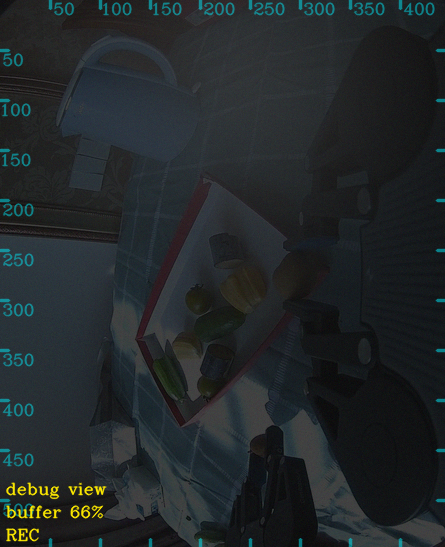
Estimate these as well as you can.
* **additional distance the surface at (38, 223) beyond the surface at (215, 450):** 6.0 inches.
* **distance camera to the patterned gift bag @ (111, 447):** 19.8 inches.
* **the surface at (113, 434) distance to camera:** 19.9 inches.
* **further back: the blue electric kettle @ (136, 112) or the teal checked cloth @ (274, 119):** The blue electric kettle.
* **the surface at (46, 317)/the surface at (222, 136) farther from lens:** The surface at (46, 317).
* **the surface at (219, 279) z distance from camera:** 12.9 inches.
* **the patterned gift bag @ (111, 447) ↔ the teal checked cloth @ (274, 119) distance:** 30.0 inches.
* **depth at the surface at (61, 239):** 22.3 inches.
